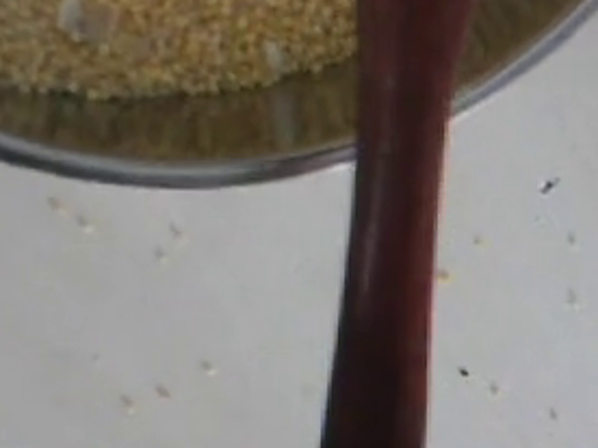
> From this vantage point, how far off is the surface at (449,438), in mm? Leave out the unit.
233
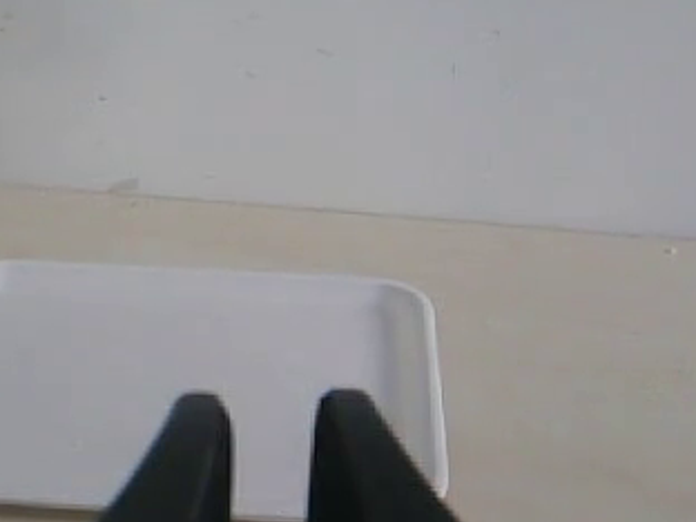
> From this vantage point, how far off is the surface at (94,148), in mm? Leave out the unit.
705
